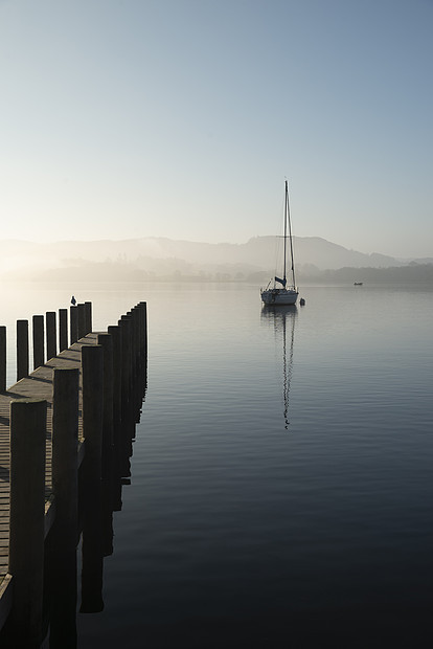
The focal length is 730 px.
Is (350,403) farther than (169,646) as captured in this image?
Yes

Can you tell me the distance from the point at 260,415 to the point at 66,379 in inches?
484

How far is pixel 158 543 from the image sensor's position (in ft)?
34.2

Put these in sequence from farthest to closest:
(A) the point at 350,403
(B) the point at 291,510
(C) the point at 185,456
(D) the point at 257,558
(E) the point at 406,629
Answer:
(A) the point at 350,403
(C) the point at 185,456
(B) the point at 291,510
(D) the point at 257,558
(E) the point at 406,629

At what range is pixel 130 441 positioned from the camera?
57.6ft

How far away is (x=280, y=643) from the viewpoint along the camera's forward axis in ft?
25.1

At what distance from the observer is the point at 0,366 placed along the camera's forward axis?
55.4ft

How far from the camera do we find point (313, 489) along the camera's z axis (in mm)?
12953

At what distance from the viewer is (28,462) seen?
6.74 metres

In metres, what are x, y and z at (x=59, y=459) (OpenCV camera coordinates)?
(-1.87, 1.59, 8.60)

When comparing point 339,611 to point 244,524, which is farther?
point 244,524

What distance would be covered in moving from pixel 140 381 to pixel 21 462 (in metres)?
20.4

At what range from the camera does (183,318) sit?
67.2 metres

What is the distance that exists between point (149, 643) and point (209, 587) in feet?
4.60

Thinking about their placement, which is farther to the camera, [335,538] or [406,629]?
[335,538]

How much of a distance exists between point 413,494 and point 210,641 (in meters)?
6.01

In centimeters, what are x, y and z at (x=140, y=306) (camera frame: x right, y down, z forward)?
(-338, -82, 3234)

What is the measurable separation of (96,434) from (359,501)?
178 inches

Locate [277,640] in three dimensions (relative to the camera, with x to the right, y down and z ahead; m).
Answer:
(0.65, 3.35, 7.71)

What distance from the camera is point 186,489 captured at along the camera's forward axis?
12.9 m

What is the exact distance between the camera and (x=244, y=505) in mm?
12109

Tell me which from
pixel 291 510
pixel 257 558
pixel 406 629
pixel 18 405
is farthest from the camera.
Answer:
pixel 291 510

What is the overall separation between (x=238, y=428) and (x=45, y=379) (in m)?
4.98
